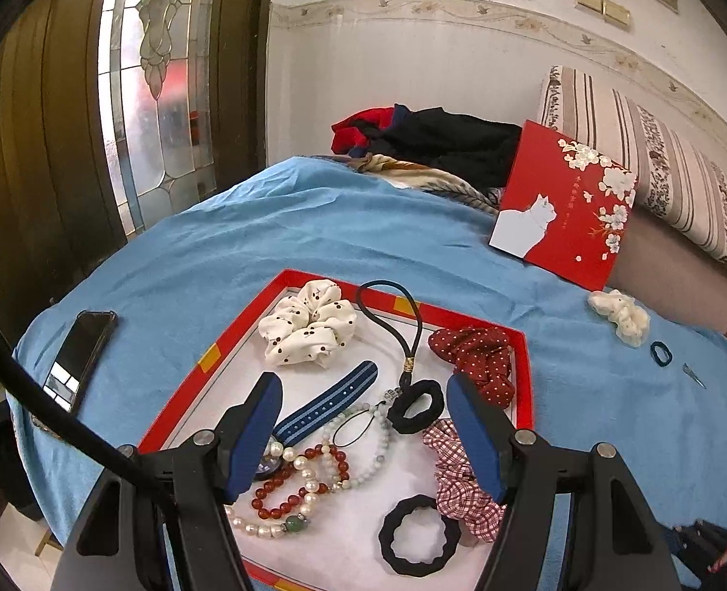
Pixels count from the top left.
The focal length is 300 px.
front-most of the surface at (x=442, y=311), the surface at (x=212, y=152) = the surface at (x=442, y=311)
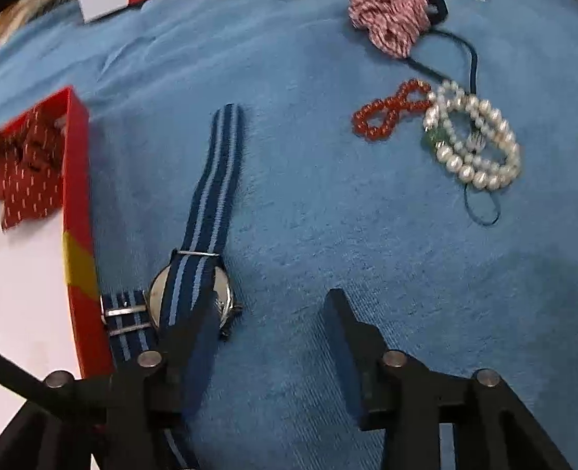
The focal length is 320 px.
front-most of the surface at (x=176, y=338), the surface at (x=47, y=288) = the surface at (x=176, y=338)
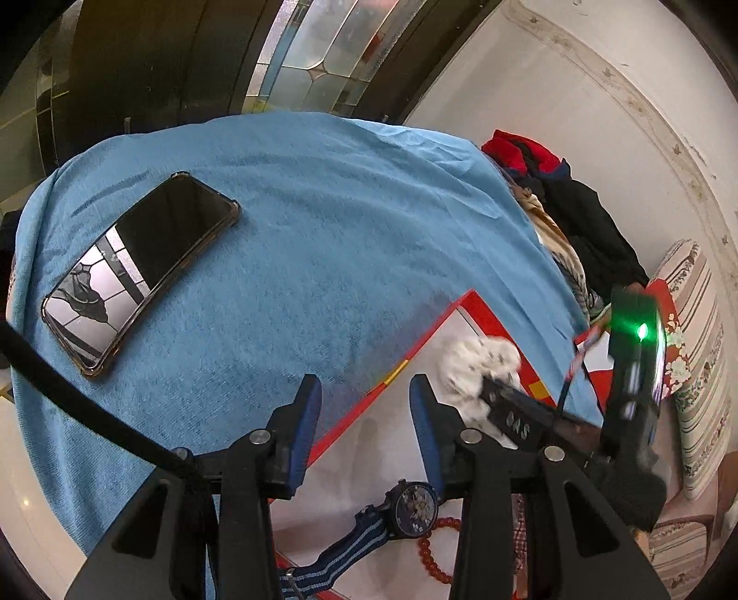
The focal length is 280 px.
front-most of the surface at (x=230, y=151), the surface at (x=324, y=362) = the surface at (x=324, y=362)
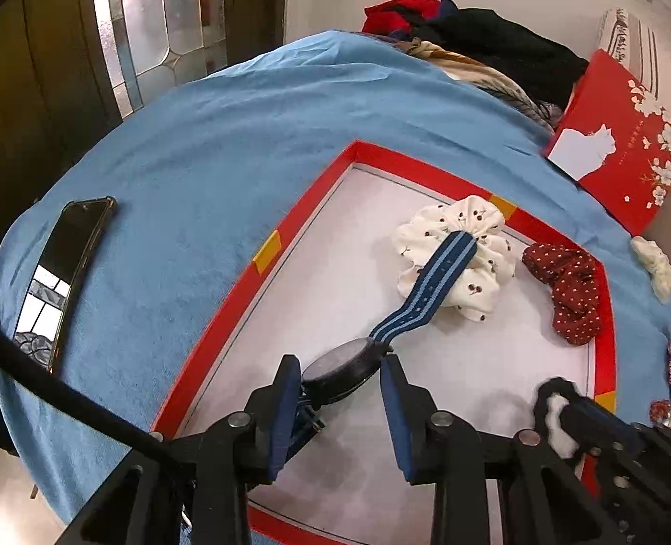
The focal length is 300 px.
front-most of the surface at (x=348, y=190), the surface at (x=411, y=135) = the surface at (x=348, y=190)
